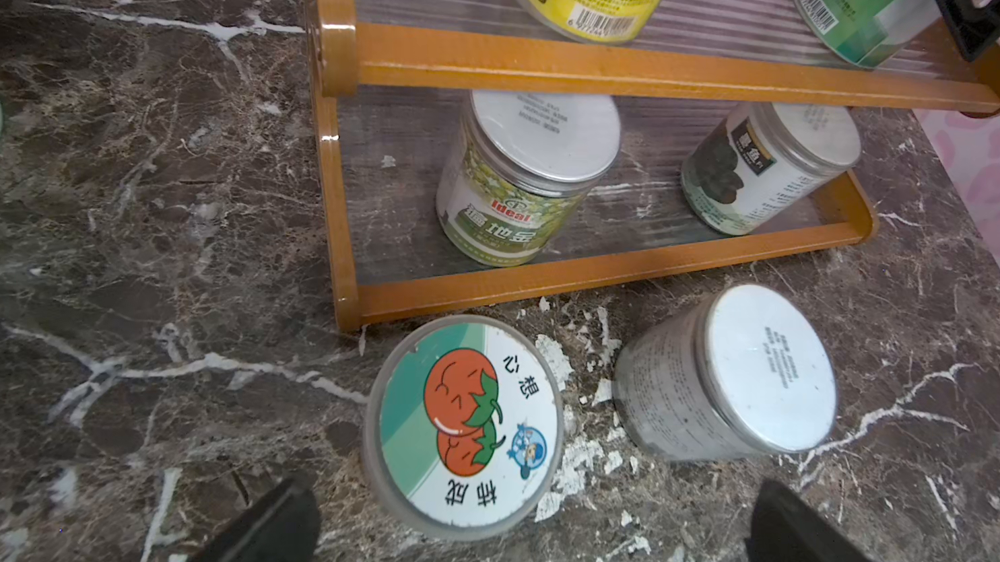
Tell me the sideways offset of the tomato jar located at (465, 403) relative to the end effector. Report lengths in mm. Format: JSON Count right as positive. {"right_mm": -27}
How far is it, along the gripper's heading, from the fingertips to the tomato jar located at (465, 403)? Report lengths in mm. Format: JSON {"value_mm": 78}
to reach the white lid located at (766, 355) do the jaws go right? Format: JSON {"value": true}
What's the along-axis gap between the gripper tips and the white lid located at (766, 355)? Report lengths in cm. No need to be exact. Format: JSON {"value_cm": 13}
